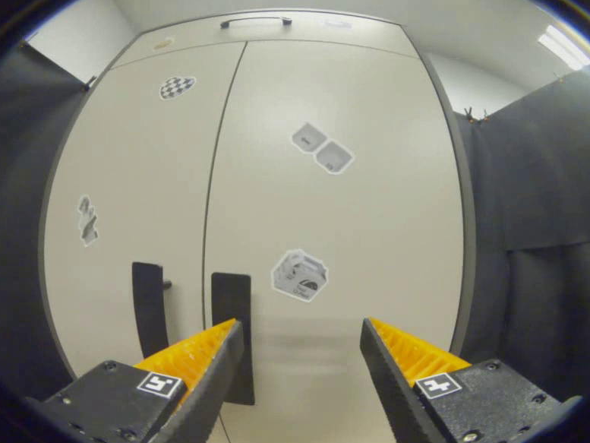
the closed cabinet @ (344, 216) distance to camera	8 in
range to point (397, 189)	8 in
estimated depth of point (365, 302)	8 in
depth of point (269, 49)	10 in
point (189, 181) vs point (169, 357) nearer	point (169, 357)
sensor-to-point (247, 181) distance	8 in
